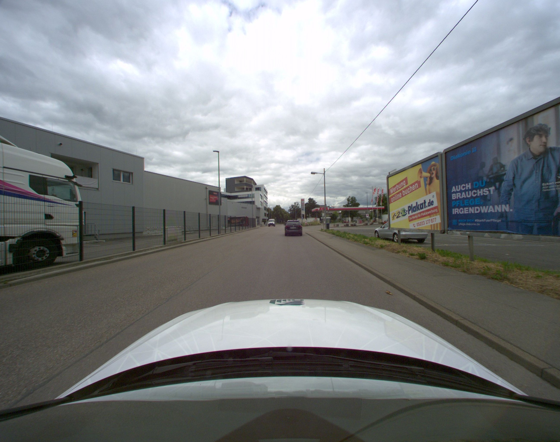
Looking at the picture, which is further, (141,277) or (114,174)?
(114,174)

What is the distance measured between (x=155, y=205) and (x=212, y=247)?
2651 centimetres

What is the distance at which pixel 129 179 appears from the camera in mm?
24398

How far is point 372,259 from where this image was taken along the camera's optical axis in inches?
298

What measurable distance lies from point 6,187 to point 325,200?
25.2 metres

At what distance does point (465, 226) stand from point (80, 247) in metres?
12.6

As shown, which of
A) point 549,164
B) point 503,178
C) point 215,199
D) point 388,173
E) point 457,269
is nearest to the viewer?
point 549,164

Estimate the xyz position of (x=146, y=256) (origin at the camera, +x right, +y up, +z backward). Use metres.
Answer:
(-6.22, -1.66, -9.46)

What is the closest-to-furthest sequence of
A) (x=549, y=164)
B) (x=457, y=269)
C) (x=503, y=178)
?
(x=549, y=164) → (x=503, y=178) → (x=457, y=269)

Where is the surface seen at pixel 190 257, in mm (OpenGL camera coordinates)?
(-4098, -1628, -9200)

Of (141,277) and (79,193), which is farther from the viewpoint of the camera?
(79,193)

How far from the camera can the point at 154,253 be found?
34.1 ft

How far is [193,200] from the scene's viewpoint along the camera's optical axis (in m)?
40.7

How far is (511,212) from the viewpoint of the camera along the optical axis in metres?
4.93

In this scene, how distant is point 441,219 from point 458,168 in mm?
1712

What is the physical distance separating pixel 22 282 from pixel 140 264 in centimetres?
286

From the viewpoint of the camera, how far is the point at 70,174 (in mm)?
7701

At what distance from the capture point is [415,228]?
861 cm

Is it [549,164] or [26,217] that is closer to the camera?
[549,164]

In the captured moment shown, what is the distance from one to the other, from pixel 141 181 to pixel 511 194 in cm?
3079

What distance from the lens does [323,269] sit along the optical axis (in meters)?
6.57

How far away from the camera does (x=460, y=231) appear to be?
253 inches

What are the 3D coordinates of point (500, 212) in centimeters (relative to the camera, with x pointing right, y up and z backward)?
(538, 19, -520)
